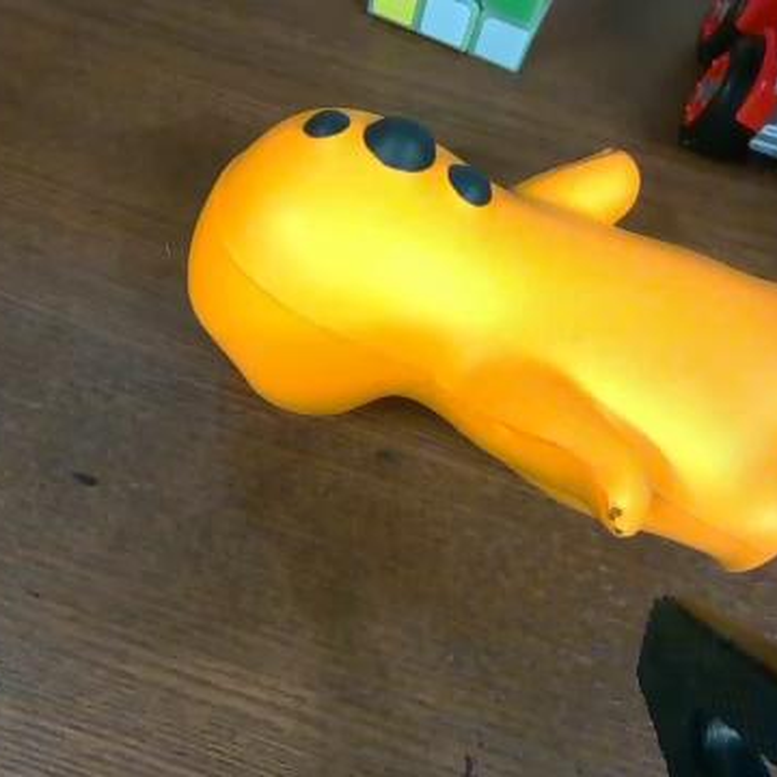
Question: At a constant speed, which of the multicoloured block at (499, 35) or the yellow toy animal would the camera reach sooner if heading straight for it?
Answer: The yellow toy animal

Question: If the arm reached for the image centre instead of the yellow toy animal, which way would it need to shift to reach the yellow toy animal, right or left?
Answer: Right

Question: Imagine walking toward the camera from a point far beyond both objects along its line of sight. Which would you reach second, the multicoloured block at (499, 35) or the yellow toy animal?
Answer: The yellow toy animal

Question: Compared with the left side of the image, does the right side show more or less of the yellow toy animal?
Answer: More

